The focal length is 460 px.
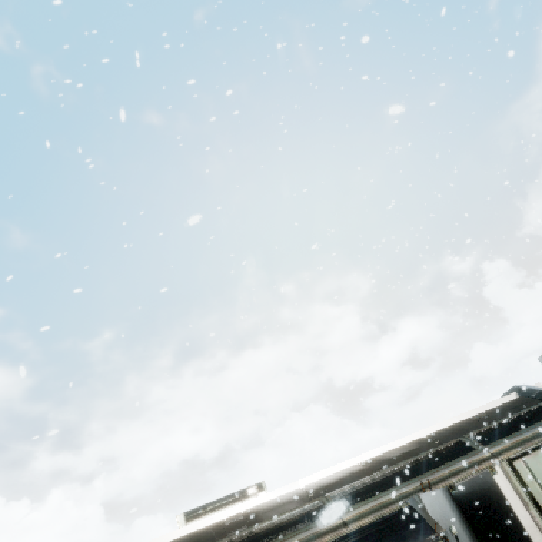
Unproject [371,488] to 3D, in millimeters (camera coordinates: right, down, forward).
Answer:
(3069, 6650, 12999)

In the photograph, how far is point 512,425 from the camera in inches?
522

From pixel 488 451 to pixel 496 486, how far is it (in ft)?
3.29

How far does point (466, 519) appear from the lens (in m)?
7.93

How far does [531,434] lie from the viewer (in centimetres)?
948

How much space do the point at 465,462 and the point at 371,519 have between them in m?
2.55

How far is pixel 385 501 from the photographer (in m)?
8.46

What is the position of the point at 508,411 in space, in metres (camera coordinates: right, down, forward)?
(6.68, 3.99, 11.87)

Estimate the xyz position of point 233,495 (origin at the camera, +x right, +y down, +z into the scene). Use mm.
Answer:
(-1052, 6835, 13298)

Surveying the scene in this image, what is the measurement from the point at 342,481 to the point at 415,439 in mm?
2685

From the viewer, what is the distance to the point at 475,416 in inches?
481

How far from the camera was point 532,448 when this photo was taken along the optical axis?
8729 mm

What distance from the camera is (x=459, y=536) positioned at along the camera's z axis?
7.32 m

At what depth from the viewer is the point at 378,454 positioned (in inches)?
458

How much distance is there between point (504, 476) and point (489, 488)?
0.43 meters

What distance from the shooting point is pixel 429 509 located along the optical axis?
287 inches
